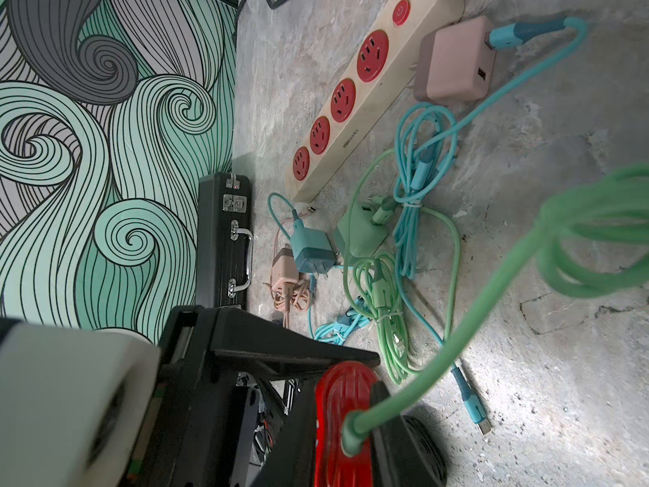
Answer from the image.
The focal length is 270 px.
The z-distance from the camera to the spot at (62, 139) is 540 mm.
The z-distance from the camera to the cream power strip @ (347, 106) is 255 mm.
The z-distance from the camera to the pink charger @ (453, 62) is 175 mm.
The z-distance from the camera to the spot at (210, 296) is 531 mm.
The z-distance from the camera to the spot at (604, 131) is 133 mm.
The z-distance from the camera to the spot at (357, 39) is 289 mm.
